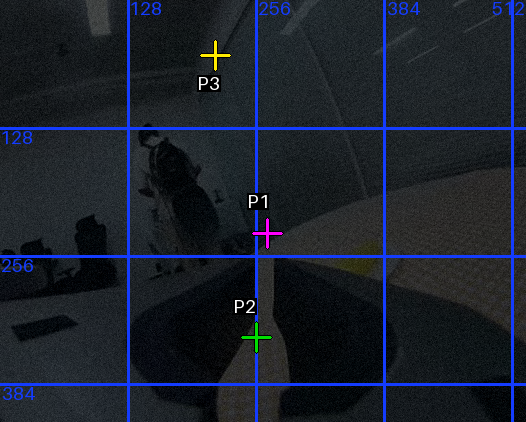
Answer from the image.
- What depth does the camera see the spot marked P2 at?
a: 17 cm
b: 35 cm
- b
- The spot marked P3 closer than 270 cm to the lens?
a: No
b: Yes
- b
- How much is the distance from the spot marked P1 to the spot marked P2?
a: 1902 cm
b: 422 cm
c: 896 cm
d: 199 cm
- d
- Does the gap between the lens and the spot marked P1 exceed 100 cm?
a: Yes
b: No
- a
